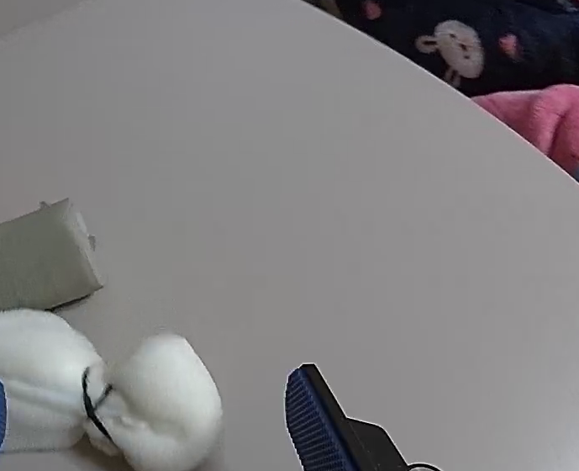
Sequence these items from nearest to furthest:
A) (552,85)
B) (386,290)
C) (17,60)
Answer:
1. (386,290)
2. (17,60)
3. (552,85)

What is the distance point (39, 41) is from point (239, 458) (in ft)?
0.94

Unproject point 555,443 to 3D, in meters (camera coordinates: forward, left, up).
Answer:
(0.143, -0.092, -0.064)

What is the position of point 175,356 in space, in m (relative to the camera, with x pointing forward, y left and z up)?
(0.124, 0.028, -0.030)

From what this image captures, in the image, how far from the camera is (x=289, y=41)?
0.28 m

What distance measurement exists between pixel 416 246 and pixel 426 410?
0.06 meters

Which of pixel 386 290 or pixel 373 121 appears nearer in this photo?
pixel 386 290

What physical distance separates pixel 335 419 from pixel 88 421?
0.229 feet

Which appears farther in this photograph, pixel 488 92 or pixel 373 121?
pixel 488 92

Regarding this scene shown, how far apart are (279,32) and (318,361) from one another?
0.20 m

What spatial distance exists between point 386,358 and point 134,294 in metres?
0.09

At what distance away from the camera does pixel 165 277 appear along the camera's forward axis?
0.592ft

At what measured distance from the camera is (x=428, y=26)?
0.35 m

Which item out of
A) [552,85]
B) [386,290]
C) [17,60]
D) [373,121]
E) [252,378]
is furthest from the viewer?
[552,85]

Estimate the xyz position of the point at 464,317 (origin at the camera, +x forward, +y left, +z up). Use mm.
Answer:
(172, -62, -27)

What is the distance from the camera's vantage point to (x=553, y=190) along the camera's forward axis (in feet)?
0.69

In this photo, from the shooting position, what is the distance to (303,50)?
0.27 metres

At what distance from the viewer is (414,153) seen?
0.724 ft

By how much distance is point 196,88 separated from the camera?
251mm

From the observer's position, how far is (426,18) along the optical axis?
0.35 meters

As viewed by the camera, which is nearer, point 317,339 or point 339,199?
point 317,339

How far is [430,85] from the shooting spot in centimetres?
25.2

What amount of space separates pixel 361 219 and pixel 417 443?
0.285 ft
